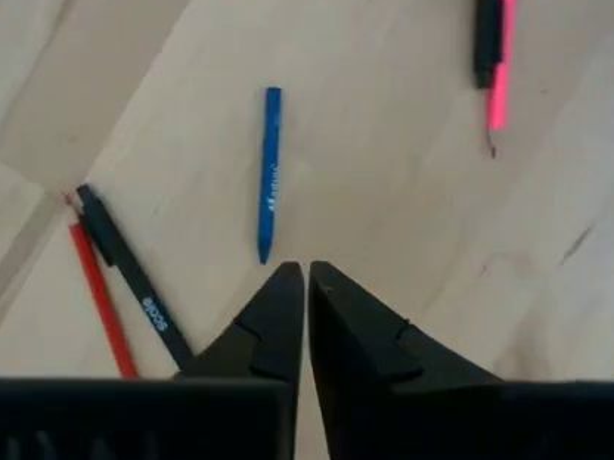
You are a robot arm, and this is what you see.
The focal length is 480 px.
Query: Is the closest approach of the TCP's axis to the blue pen at (269,170) within 0.023m? Yes or no?
Result: yes
Query: How far the fingers are from the black pen at (133,272)? Round it.
Result: 0.15m
Query: how far to the red pen at (99,302) from the fingertips
Round it.
Result: 0.16m
Query: Estimate how far from the lens the blue pen at (269,170) is. Round it.
Result: 0.24m
